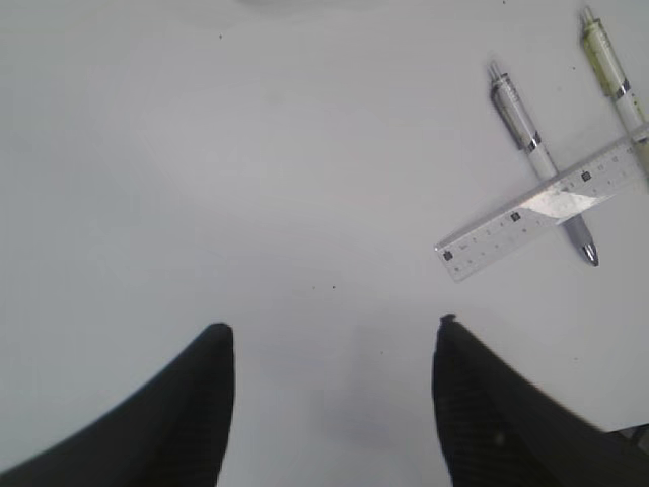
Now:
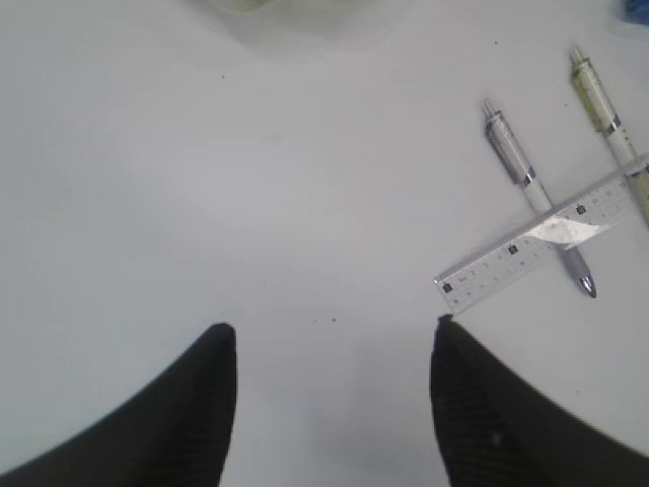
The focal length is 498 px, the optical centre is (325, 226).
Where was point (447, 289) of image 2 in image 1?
[448, 257]
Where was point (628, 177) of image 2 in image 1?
[635, 142]
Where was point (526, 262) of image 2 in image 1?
[529, 229]
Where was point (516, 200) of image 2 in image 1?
[520, 166]
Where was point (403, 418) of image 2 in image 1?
[401, 383]
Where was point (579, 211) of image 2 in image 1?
[584, 177]
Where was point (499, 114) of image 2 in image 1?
[505, 77]
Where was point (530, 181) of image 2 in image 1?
[535, 146]
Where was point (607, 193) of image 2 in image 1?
[614, 159]
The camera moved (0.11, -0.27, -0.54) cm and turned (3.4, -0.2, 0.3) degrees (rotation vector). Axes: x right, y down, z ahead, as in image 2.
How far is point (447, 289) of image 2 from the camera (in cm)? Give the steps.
In image 1: (448, 257)
Lens distortion: small
With the camera's turn undone = (448, 257) rotated by (-3.4, 0.2, -0.3) degrees = (451, 286)
Shift in x = 451 - 447 = 4 px, too small to triangulate
Depth ≈ 33.2 cm
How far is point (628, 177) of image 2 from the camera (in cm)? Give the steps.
In image 1: (635, 142)
Lens distortion: small
With the camera's turn undone = (635, 142) rotated by (-3.4, 0.2, -0.3) degrees = (634, 170)
Shift in y = 170 - 177 = -7 px, too small to triangulate
Depth ≈ 32.9 cm
